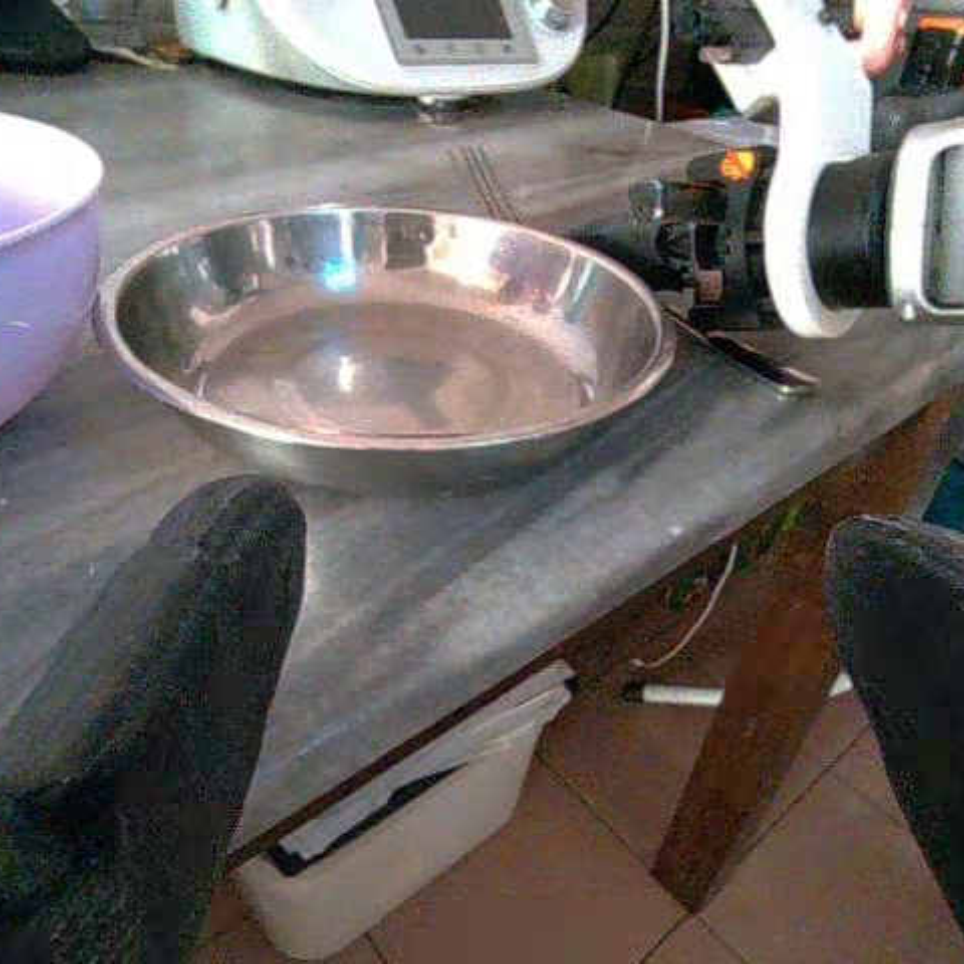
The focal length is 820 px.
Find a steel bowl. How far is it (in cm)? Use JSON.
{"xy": [360, 350], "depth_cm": 26.0}
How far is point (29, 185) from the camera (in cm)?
22.7
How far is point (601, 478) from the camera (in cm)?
23.0
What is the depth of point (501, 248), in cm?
29.1
